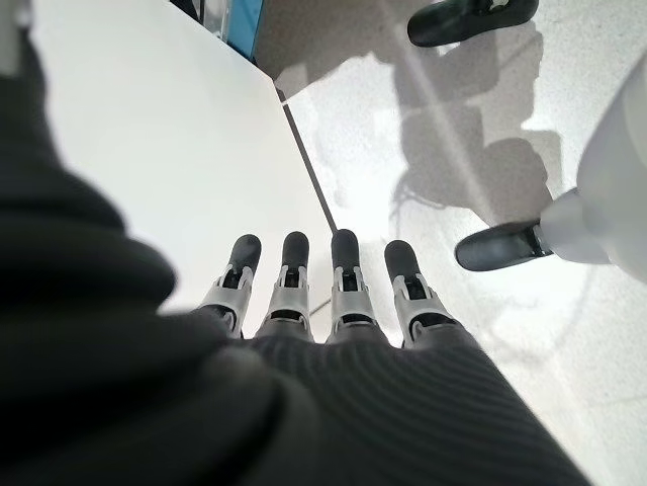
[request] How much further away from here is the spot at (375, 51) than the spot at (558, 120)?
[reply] 10.5 cm
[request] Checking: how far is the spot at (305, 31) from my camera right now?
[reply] 60.1 cm
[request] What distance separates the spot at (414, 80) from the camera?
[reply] 52.6 cm
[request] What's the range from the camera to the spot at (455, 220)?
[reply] 51.1 cm
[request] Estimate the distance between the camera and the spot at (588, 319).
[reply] 44.1 cm
